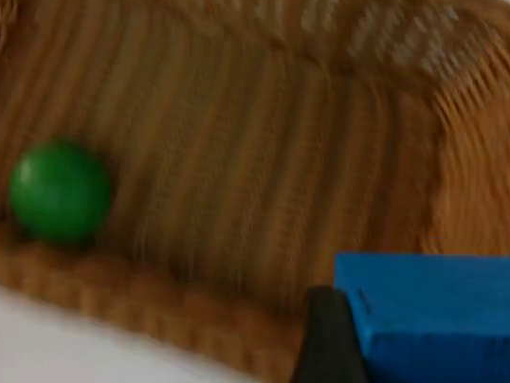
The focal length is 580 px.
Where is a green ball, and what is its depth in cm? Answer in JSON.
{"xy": [60, 188], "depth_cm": 25.4}
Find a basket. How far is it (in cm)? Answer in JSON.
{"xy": [289, 102], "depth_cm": 29.8}
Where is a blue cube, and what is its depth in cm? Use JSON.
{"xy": [439, 319], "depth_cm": 9.3}
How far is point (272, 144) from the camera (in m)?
0.292
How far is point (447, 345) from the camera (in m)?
0.087
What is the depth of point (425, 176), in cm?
29.1
